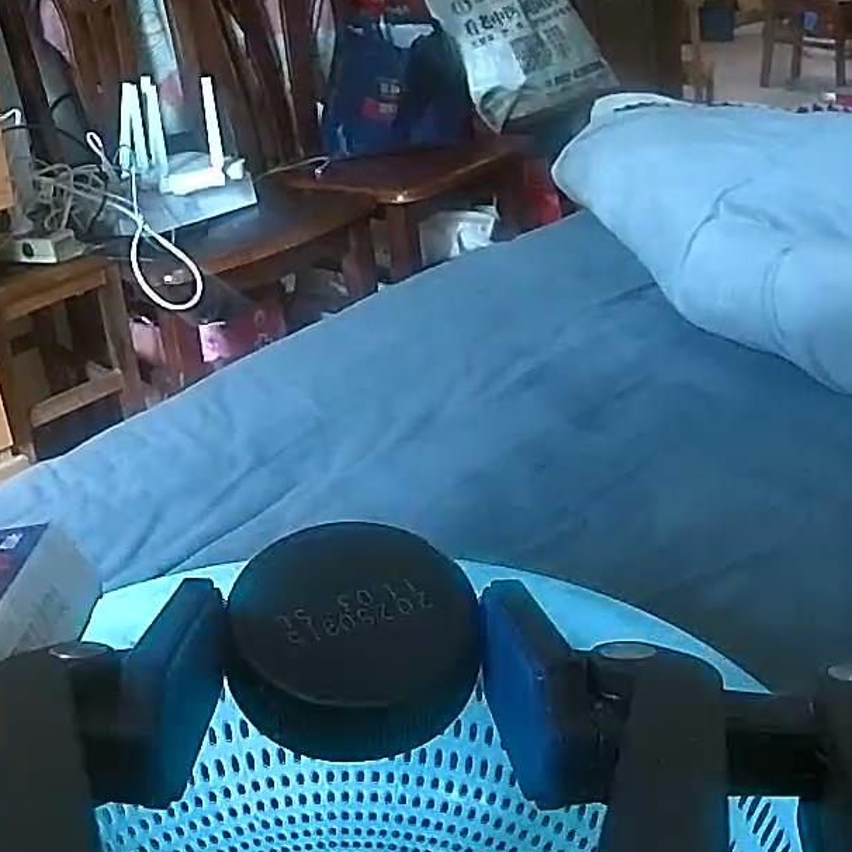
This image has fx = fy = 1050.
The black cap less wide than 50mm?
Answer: yes
